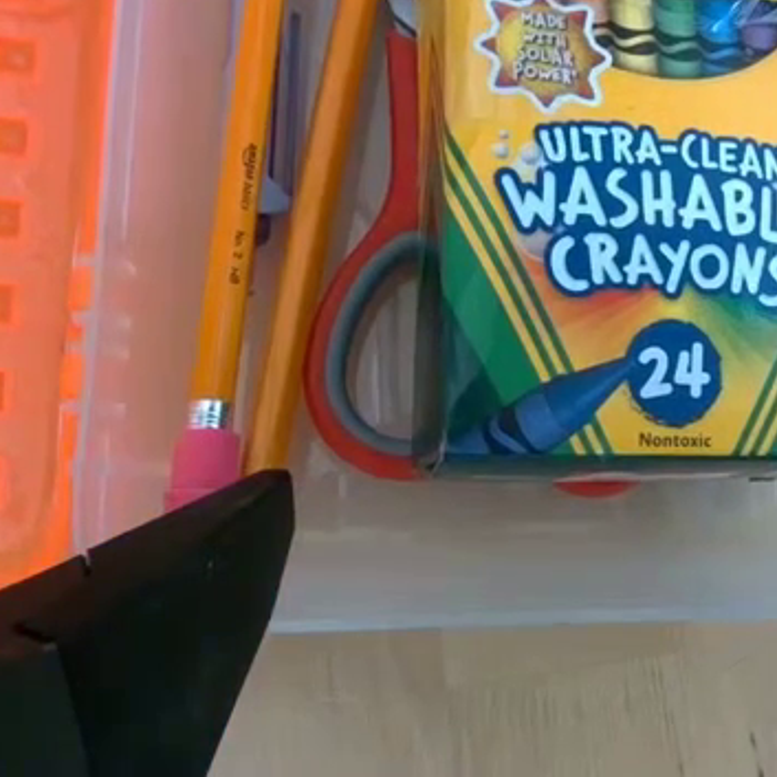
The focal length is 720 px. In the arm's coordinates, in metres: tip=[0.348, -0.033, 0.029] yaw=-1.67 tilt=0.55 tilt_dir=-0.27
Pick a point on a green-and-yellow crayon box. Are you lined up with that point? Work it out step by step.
Green-and-yellow crayon box: pixel (637, 337)
Going straight down, the gripper lands at: (521, 515)
Gap right in the image ≈ 0.012 m
Gap up in the image ≈ 0.025 m
Image right, in the arm's axes = (cos(yaw), sin(yaw)) = (cos(-1.67), sin(-1.67)) = (-0.099, -0.995)
Image up, in the arm's axes = (-sin(yaw), cos(yaw)) = (0.995, -0.099)
Move = gap right × image right + gap up × image up = 0.012 × (-0.099, -0.995) + 0.025 × (0.995, -0.099) = (0.024, -0.014) m
Goal = tip + move = (0.348, -0.033) + (0.024, -0.014) = (0.372, -0.047) m
Length of the move = √(0.024² + (-0.014)²) = 0.028 m
Lined up (within 0.02 m)? 0.028 ≥ 0.02, so no
